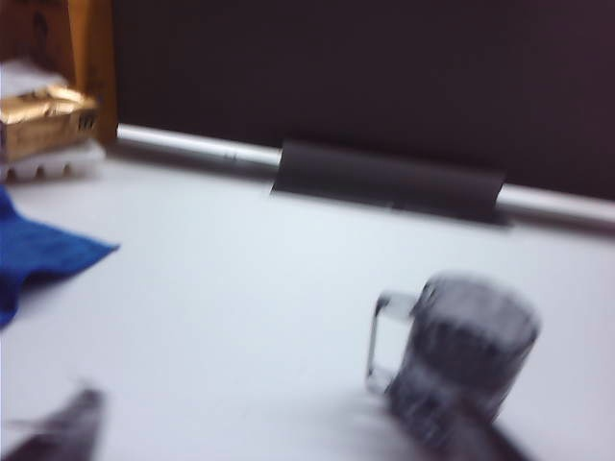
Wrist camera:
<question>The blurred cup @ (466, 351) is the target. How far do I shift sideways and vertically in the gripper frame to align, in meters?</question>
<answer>right 0.099, down 0.112</answer>
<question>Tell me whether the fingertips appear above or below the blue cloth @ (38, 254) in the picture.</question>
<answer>below</answer>
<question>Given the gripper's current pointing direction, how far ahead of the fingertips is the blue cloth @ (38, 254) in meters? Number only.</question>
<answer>0.285</answer>
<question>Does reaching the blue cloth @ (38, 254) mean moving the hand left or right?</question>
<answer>left</answer>
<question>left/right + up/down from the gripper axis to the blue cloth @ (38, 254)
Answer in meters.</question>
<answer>left 0.255, down 0.140</answer>
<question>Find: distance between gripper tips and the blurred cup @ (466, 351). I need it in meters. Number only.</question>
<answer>0.199</answer>
